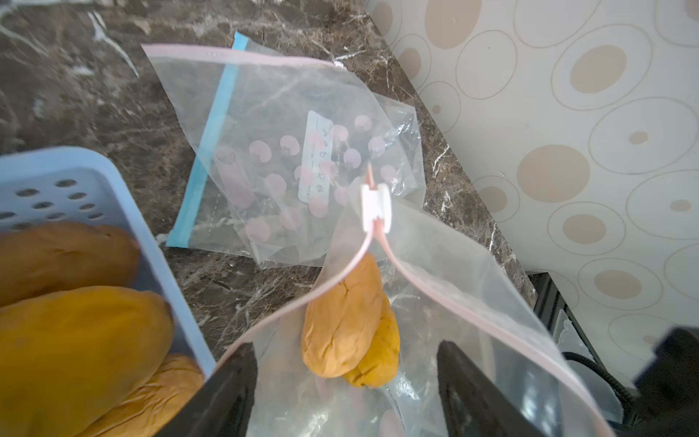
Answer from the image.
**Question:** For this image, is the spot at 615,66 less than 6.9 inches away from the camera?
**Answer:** no

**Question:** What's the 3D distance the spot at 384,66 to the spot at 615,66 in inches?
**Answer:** About 13.2 inches.

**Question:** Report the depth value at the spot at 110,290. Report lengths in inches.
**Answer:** Depth: 4.9 inches.

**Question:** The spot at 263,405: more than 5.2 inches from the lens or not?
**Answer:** yes

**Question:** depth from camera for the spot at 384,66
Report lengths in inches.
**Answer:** 17.9 inches from the camera.

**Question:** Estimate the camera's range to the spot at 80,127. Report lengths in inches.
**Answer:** It's 8.0 inches away.

